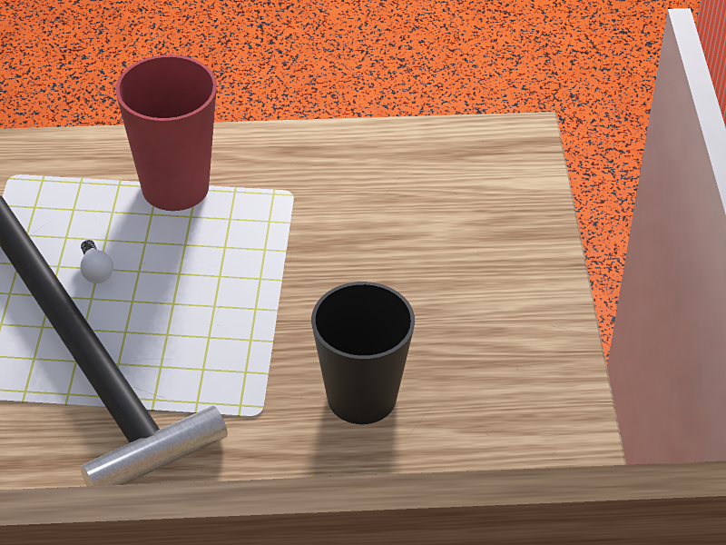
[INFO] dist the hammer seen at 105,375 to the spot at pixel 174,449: 0.3 ft
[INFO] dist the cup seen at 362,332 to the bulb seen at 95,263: 0.8 ft
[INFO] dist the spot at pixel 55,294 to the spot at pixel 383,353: 1.0 ft
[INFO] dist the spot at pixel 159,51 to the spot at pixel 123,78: 5.4 ft
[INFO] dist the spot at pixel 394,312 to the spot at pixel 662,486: 1.8 ft
